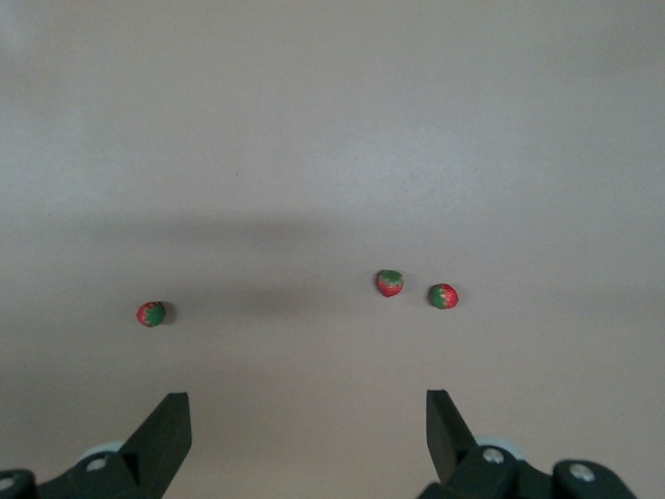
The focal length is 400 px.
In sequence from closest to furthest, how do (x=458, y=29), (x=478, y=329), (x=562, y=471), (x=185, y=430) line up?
(x=562, y=471)
(x=185, y=430)
(x=458, y=29)
(x=478, y=329)

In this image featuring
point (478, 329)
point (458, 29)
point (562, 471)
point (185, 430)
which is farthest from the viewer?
point (478, 329)

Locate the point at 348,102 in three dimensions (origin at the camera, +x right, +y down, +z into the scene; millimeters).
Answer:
(16, -182, 492)

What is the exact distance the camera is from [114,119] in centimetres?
49.7

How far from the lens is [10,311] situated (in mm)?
536

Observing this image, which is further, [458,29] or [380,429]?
[380,429]

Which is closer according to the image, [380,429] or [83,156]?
[83,156]

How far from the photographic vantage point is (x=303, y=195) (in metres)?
0.509

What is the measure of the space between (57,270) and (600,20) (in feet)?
2.453

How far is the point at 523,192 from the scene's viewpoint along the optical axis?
1.659 ft

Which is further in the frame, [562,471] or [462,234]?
[462,234]

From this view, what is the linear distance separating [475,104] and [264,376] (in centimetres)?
44.5

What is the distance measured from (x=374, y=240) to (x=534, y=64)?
28.7 cm

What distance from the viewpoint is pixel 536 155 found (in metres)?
0.498

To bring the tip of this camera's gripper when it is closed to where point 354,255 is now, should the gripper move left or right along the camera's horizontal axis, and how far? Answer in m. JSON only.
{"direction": "right", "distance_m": 0.036}

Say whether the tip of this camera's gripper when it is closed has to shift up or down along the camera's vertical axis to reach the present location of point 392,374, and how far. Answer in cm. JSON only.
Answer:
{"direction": "down", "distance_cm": 10.8}

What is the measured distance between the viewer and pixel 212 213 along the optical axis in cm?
51.4

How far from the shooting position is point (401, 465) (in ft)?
1.853

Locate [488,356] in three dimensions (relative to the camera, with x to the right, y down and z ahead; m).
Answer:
(0.207, 0.141, 0.539)

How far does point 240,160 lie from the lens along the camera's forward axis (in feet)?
1.652

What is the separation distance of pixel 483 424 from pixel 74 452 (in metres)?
0.579

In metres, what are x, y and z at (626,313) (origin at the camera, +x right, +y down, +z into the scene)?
(0.385, 0.083, 0.528)

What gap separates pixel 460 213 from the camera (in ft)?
1.675

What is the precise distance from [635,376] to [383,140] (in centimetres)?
46.6

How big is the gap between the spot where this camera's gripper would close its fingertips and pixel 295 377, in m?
0.402

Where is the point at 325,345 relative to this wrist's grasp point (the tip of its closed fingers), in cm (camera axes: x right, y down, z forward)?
(-0.2, 6.7, 37.6)

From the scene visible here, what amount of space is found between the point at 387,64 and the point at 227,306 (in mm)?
366
